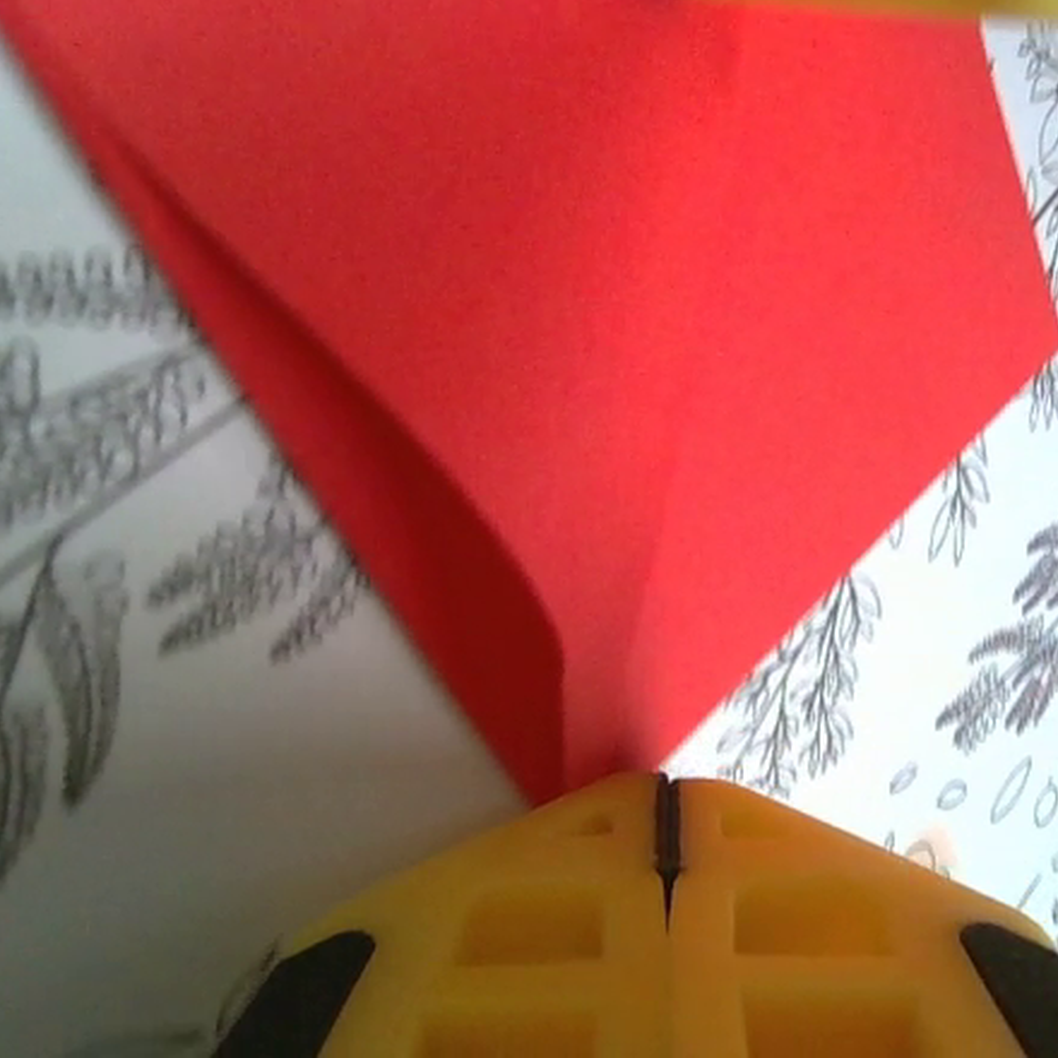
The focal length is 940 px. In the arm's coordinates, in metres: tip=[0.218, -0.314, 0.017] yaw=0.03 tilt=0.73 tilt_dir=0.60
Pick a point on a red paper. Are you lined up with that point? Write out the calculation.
Red paper: at (616, 289)
Spot straight below the gripper: (646, 814)
Gap right in the picture ≈ -0.004 m
Gap up in the picture ≈ 0.052 m
Picture right, in the arm's axes = (cos(yaw), sin(yaw)) = (cos(0.03), sin(0.03)) = (1.000, 0.030)
Picture up, in the arm's axes = (-sin(yaw), cos(yaw)) = (-0.030, 1.000)
Move = gap right × picture right + gap up × picture up = -0.004 × (1.000, 0.030) + 0.052 × (-0.030, 1.000) = (-0.006, 0.052) m
Target = tip + move = (0.218, -0.314) + (-0.006, 0.052) = (0.212, -0.262) m
Distance to move = √((-0.006)² + 0.052²) = 0.052 m
Lined up (within 0.02 m)? 0.052 ≥ 0.02, so no
